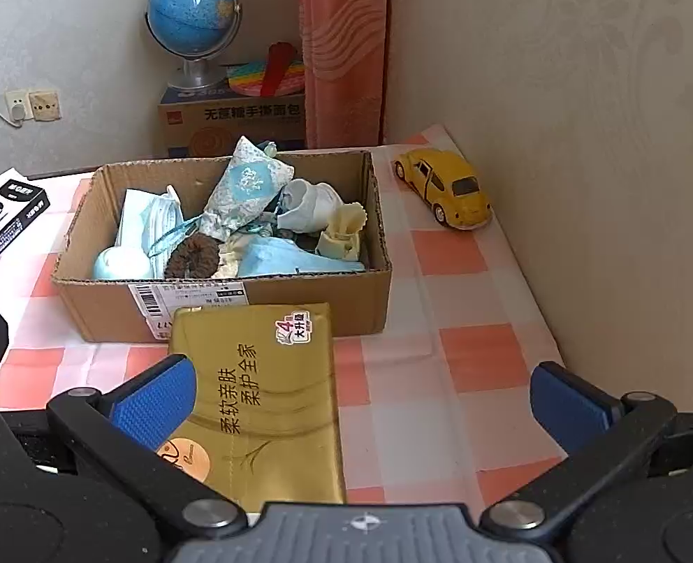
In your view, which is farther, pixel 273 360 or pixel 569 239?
pixel 569 239

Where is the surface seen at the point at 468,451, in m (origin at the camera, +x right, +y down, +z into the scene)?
(0.073, 0.104, 0.299)

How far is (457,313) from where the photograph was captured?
0.38 m

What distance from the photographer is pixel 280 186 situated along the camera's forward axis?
1.222ft

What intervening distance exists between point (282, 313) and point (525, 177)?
0.23 m

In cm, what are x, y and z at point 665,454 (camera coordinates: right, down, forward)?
(5.4, 3.1, 7.4)

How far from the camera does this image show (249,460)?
0.23 metres

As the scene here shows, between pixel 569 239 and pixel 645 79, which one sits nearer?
pixel 645 79

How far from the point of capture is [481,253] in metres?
0.43

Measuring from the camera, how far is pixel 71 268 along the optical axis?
332mm

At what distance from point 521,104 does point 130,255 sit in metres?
0.32

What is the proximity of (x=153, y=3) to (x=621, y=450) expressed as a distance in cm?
115.5

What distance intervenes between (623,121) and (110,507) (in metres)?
0.30

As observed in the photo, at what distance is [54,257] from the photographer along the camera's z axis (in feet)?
1.39

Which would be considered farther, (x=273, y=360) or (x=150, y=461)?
(x=273, y=360)

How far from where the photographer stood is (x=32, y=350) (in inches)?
13.78

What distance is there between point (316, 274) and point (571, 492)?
260 mm

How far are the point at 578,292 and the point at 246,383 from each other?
22.3 cm

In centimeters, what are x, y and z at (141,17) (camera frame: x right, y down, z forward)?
(-51.4, -64.2, 109.9)

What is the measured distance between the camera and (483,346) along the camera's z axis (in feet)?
1.17

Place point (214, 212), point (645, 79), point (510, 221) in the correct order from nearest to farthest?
point (645, 79) → point (214, 212) → point (510, 221)

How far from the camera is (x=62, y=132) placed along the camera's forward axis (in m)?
1.27

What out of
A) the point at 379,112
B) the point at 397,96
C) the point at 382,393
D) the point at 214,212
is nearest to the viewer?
the point at 382,393
